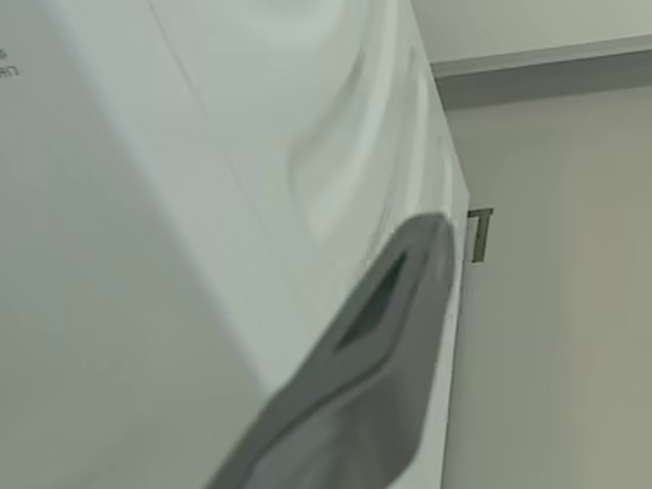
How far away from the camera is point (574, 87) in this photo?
3.173 feet

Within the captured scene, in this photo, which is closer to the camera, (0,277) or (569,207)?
(0,277)

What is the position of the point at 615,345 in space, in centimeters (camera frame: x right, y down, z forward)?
(22.6, 8.2, 63.8)

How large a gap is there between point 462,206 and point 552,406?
0.826 ft

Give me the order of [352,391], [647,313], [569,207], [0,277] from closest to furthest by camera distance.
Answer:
[352,391], [0,277], [647,313], [569,207]

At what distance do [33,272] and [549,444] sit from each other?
1.252 ft

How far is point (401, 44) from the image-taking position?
66.0 centimetres

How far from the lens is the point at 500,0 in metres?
0.847

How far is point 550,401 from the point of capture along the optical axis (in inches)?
24.40

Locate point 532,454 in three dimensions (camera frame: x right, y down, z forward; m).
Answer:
(0.145, 0.152, 0.590)

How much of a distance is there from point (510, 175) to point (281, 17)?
0.479 m

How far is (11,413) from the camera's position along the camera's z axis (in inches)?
15.87

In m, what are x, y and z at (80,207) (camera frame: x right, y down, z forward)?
(-0.081, -0.013, 0.324)

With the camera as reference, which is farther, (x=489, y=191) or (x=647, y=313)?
(x=489, y=191)

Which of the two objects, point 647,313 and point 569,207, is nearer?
point 647,313

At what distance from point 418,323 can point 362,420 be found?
16 mm

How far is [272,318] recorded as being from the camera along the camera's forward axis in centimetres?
38.0

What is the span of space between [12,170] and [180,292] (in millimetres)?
69

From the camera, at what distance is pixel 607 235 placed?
0.742 metres

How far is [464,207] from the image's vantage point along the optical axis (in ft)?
2.642

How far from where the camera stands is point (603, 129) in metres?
0.877

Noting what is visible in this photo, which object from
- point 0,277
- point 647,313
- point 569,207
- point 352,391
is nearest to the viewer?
point 352,391

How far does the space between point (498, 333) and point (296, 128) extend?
33.1 centimetres
